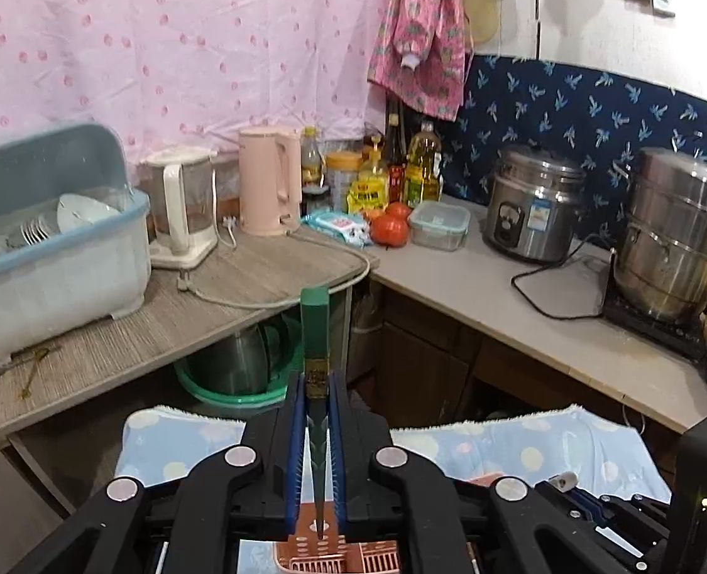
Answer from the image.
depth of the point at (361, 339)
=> approx. 1053 millimetres
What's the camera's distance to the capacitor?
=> not in frame
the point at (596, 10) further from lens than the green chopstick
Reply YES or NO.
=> YES
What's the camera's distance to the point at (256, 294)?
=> approx. 663 millimetres
